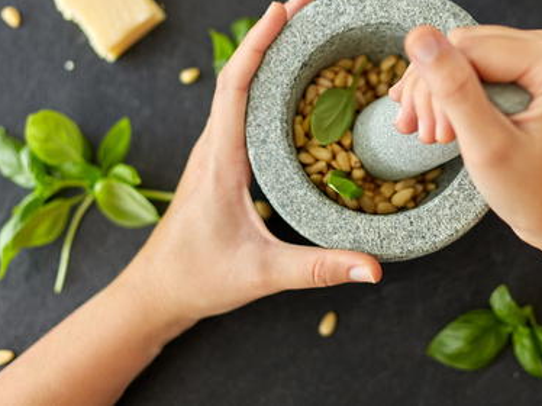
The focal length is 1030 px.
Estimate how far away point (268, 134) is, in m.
0.47
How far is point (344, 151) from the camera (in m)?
0.50
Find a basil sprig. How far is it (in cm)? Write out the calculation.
Position in the image: (65, 184)
Edges: (2, 174), (173, 193)
Apparent span = √((173 - 2)² + (193 - 174)²) = 172 px
Actual span ≈ 9.4 cm
Distance from the camera = focal length · actual span / apparent span = 1030 · 9.4 / 172 = 56.3 cm
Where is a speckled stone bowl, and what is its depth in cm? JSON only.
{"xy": [286, 87], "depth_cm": 47.3}
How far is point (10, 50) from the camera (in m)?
0.59
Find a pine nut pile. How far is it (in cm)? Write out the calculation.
Position in the image: (342, 148)
Edges: (334, 64), (380, 213)
Apparent span = √((380 - 334)² + (213 - 64)²) = 156 px
Actual span ≈ 7.7 cm
Distance from the camera = focal length · actual span / apparent span = 1030 · 7.7 / 156 = 50.8 cm
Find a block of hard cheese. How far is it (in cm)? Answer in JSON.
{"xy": [109, 9], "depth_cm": 57.4}
